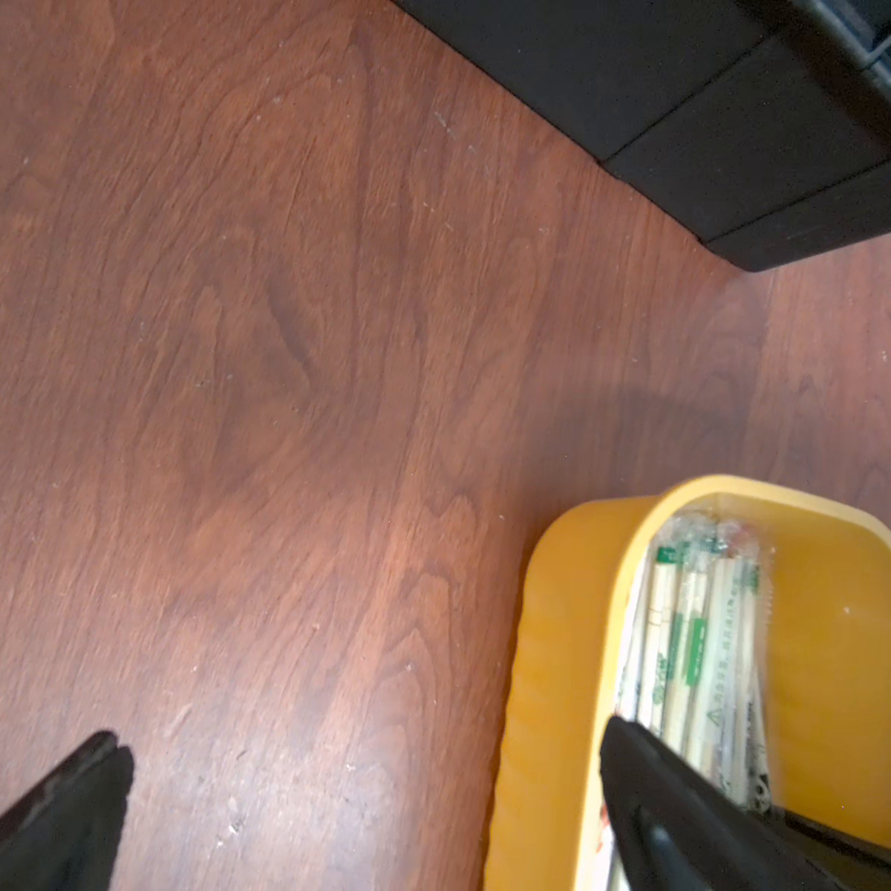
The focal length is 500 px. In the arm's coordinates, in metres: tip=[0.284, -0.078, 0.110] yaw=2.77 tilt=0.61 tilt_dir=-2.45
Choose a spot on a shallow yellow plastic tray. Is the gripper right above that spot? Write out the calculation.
Shallow yellow plastic tray: pixel (845, 629)
Where the gripper would land: (289, 608)
Error right in the picture ~ 0.242 m
Error up in the picture ~ -0.017 m
Picture right, in the arm's axes = (cos(yaw), sin(yaw)) = (cos(2.77), sin(2.77)) = (-0.932, 0.363)
Picture up, in the arm's axes = (-sin(yaw), cos(yaw)) = (-0.363, -0.932)
Move = error right * picture right + error up * picture up = 0.242 * (-0.932, 0.363) + (-0.017) * (-0.363, -0.932) = (-0.219, 0.104) m
Target = tip + move = (0.284, -0.078) + (-0.219, 0.104) = (0.065, 0.026) m
Distance to move = sqrt((-0.219)**2 + 0.104**2) = 0.242 m
Lined up (within 0.02 m)? 0.242 >= 0.02, so no
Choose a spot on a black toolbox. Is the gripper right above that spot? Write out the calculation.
Black toolbox: pixel (810, 125)
Where the gripper would land: (289, 608)
Error right in the picture ~ 0.173 m
Error up in the picture ~ 0.164 m
Picture right, in the arm's axes = (cos(yaw), sin(yaw)) = (cos(2.77), sin(2.77)) = (-0.932, 0.363)
Picture up, in the arm's axes = (-sin(yaw), cos(yaw)) = (-0.363, -0.932)
Move = error right * picture right + error up * picture up = 0.173 * (-0.932, 0.363) + 0.164 * (-0.363, -0.932) = (-0.221, -0.090) m
Target = tip + move = (0.284, -0.078) + (-0.221, -0.090) = (0.063, -0.168) m
Distance to move = sqrt((-0.221)**2 + (-0.090)**2) = 0.239 m
Lined up (within 0.02 m)? 0.239 >= 0.02, so no
